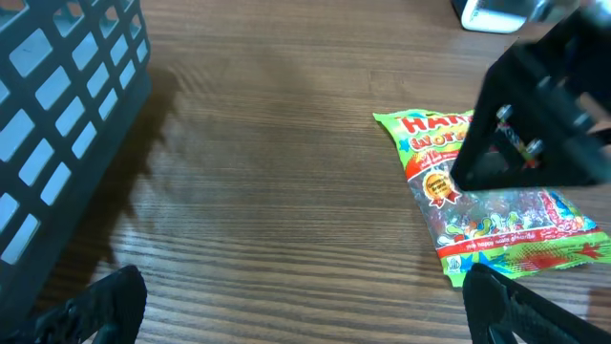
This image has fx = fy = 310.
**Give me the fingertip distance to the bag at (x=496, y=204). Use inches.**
7.6in

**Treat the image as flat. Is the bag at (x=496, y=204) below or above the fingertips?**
above

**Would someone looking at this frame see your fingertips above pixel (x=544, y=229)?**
no

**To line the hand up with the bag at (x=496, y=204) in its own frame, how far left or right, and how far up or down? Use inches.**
right 5.5in, down 1.9in

